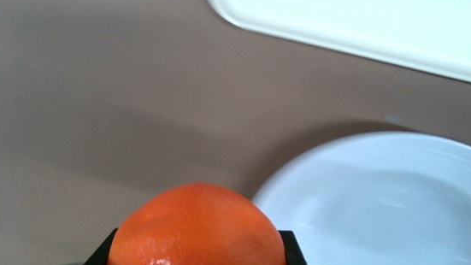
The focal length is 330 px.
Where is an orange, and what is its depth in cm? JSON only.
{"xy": [197, 262], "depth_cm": 10.9}
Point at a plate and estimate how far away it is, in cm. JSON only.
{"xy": [393, 207], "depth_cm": 26.0}
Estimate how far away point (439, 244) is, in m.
0.261
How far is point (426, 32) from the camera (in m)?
0.223
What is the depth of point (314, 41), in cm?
23.9
